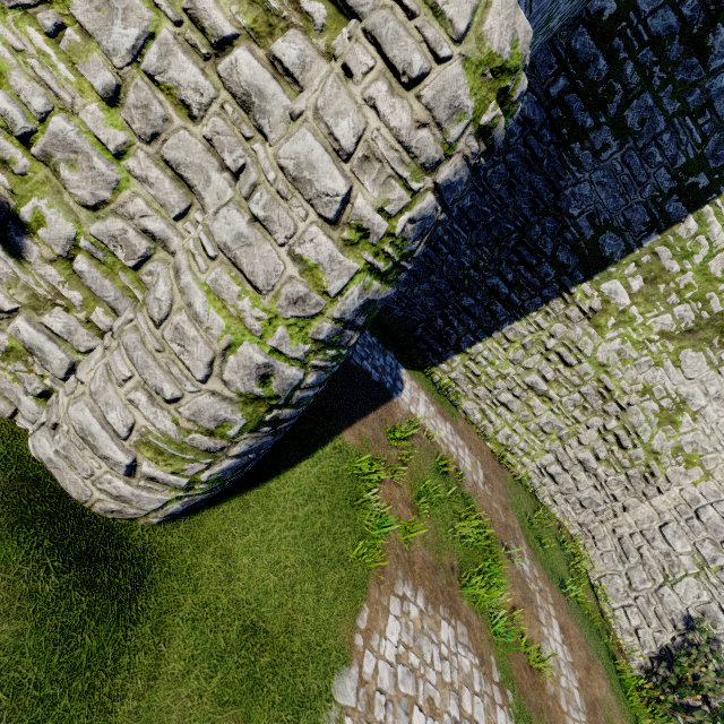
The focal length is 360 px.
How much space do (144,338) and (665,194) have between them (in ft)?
43.1

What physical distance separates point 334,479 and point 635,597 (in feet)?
43.0

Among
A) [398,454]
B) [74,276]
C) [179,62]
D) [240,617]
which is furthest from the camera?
[398,454]

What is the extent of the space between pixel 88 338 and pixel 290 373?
76.0 inches

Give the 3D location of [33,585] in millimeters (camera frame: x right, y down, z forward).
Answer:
(-2651, 1802, 2920)

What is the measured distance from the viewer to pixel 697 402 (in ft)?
40.9

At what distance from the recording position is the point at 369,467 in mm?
6617

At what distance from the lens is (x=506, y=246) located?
10.9 metres

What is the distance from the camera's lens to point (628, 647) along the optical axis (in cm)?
1151

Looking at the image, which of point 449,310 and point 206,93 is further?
point 449,310

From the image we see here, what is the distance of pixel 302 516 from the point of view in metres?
5.31

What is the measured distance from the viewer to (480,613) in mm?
7242

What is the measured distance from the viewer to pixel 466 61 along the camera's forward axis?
98.7 inches

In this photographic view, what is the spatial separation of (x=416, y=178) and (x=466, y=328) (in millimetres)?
9389

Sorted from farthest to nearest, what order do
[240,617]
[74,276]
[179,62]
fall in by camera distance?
[240,617] → [74,276] → [179,62]

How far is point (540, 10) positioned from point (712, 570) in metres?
15.9

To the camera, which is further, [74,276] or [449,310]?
[449,310]

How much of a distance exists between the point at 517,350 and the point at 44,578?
1215 cm

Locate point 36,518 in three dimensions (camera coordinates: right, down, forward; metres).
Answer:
(-2.93, 1.41, 3.26)

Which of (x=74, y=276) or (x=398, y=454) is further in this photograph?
(x=398, y=454)

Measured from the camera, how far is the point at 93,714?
9.52 feet

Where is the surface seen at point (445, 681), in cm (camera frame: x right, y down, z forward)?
(127, 486, 551)

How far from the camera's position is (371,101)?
2545mm
